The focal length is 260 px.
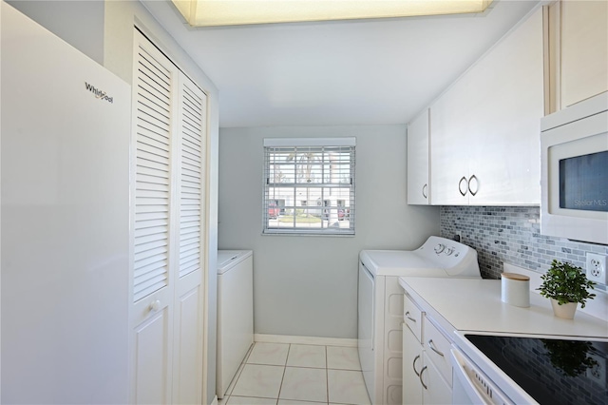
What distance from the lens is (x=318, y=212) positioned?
2.72 meters

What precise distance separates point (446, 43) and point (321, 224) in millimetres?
1829

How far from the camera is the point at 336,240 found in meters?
2.64

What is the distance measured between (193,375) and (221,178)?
5.83 ft

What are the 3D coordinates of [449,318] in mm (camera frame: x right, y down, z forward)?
(599, 474, 1063)

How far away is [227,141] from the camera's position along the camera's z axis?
9.08ft

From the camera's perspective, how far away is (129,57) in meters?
0.99

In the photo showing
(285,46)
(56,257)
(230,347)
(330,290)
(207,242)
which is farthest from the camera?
(330,290)

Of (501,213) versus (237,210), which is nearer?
(501,213)

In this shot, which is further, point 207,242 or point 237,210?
point 237,210

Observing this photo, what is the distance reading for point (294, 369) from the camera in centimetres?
225

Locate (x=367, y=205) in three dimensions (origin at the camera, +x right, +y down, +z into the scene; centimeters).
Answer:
(64, 3, 263)

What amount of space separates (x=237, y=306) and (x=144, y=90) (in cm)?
176

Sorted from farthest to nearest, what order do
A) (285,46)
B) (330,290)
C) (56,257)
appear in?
(330,290)
(285,46)
(56,257)

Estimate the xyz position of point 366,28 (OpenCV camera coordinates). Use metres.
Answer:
(0.29, -0.79, 1.19)

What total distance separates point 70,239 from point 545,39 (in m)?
1.67

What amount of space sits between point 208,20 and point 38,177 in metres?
0.99

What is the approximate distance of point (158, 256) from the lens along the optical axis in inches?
48.5

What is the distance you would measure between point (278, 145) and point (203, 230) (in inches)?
52.6

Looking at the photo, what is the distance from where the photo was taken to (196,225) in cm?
162

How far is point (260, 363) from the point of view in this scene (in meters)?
2.33

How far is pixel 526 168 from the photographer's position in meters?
1.07
